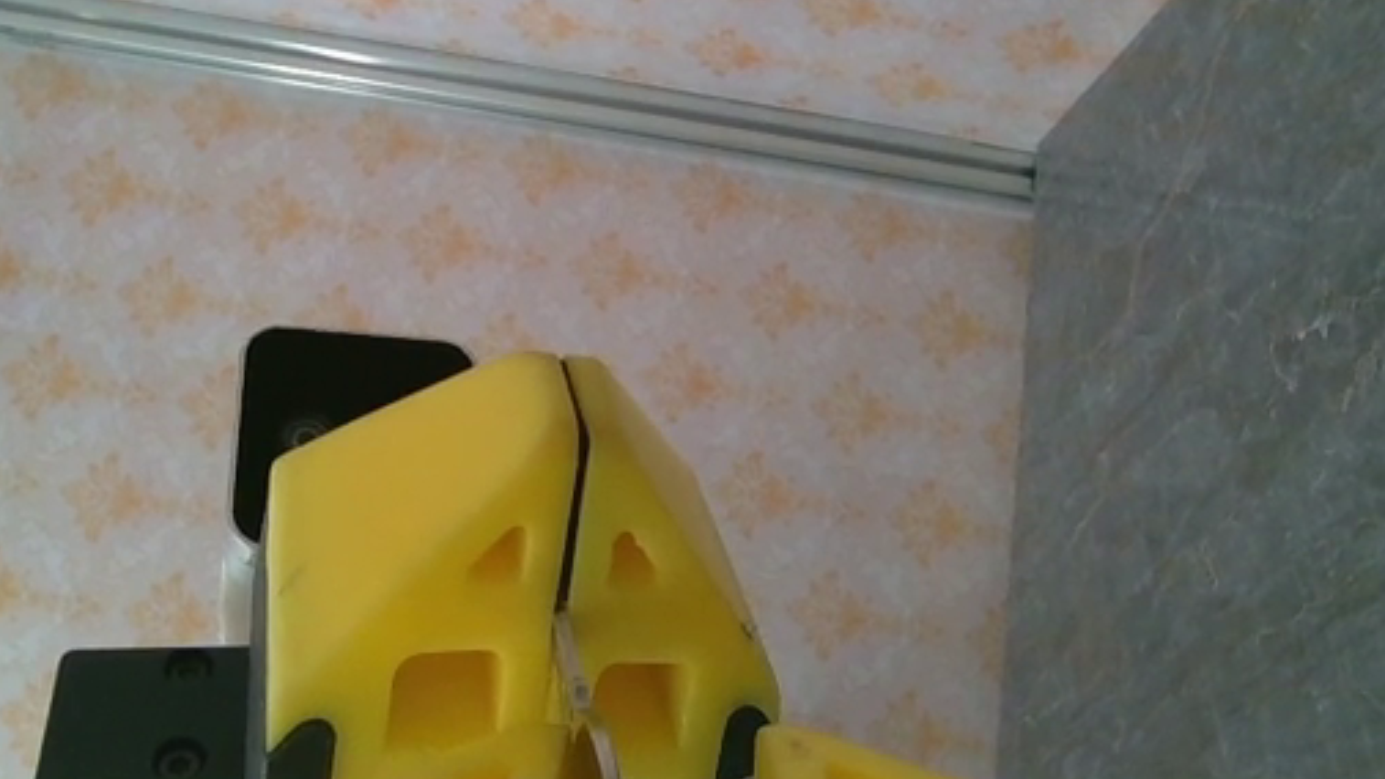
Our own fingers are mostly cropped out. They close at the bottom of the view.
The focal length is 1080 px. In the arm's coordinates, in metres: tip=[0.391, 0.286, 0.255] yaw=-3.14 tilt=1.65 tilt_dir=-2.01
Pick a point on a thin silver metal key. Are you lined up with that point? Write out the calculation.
Thin silver metal key: at (596, 777)
Where the gripper would land if lowered vertically: (670, 775)
Gap right in the image: about 0.000 m
Gap up in the image: about -0.004 m
Image right, in the arm's axes = (cos(yaw), sin(yaw)) = (cos(-3.14), sin(-3.14)) = (-1.000, -0.002)
Image up, in the arm's axes = (-sin(yaw), cos(yaw)) = (0.002, -1.000)
Move = gap right * image right + gap up * image up = 0.000 * (-1.000, -0.002) + (-0.004) * (0.002, -1.000) = (0.000, 0.004) m
Target = tip + move = (0.391, 0.286) + (0.000, 0.004) = (0.391, 0.290) m
Length of the move = sqrt(0.000^2 + 0.004^2) = 0.004 m
Lined up (within 0.02 m)? 0.004 < 0.02, so yes
